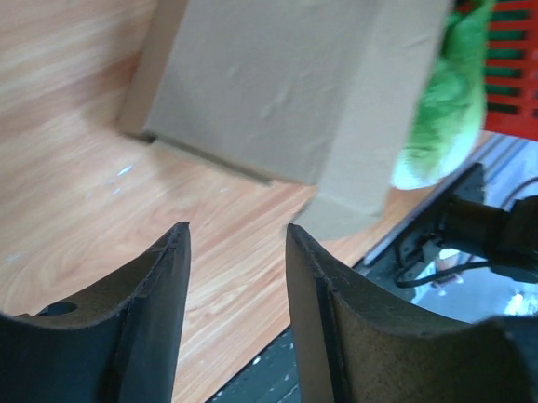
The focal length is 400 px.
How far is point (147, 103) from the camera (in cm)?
20.3
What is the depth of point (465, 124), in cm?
32.1
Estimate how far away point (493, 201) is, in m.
0.60
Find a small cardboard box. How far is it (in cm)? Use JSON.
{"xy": [292, 40], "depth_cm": 19.9}
